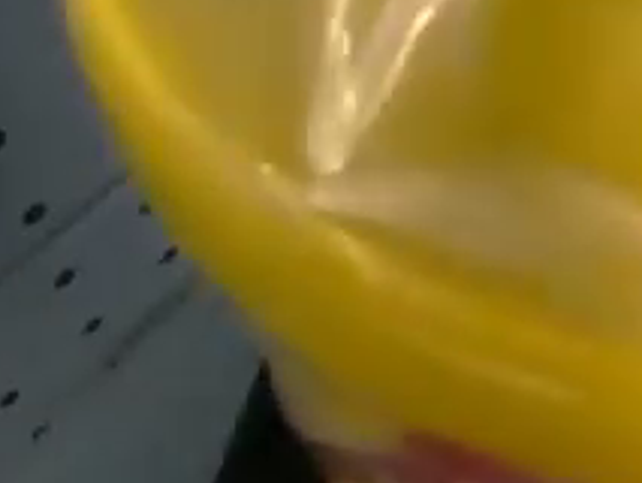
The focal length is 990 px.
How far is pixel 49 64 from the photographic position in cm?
19.8

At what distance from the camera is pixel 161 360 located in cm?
26.3

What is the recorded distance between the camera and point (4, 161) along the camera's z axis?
0.670 ft

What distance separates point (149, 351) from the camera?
0.866 ft

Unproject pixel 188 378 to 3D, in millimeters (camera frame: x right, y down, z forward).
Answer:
(-32, 35, 259)

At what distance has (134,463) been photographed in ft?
0.818

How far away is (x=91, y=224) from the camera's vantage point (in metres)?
0.233

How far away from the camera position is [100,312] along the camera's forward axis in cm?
25.3

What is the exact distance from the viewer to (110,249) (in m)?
0.243

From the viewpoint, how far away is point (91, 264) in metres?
0.241
